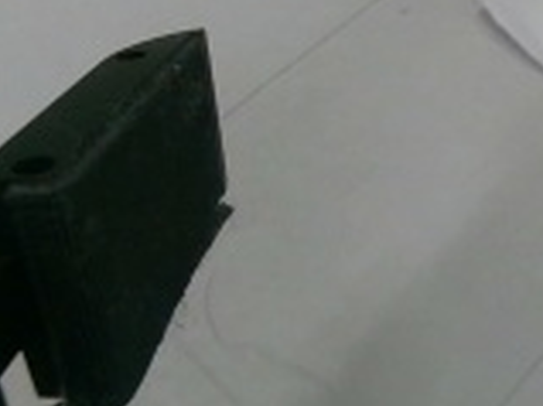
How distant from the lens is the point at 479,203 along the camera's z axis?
161 millimetres

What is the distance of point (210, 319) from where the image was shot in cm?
16.1

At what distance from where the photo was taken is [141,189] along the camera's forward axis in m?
0.08

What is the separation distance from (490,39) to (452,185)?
0.145ft

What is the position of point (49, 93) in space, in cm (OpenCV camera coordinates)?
(-5.2, -2.7, 19.6)

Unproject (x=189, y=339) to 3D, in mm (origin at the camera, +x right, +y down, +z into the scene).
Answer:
(-15, 27, 159)

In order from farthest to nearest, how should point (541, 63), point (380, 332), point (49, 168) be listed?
1. point (541, 63)
2. point (380, 332)
3. point (49, 168)

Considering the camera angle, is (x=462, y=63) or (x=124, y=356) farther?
(x=462, y=63)

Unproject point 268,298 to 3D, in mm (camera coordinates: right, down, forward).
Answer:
(0, 20, 160)

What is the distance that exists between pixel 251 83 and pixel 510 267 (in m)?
0.08

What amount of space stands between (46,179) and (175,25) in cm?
13.5

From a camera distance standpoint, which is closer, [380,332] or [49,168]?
[49,168]

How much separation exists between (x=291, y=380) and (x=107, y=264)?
8.2 cm

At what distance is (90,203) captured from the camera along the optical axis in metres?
0.07

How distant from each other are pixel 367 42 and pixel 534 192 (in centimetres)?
5.9

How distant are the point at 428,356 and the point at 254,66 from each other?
85 mm

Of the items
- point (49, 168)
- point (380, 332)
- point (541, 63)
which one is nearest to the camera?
point (49, 168)

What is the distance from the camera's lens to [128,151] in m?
0.08

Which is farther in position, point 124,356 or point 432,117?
point 432,117

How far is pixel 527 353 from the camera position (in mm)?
144

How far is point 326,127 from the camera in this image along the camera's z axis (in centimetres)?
17.7

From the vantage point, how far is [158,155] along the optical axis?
0.279ft

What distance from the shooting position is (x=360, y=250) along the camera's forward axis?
0.16 meters
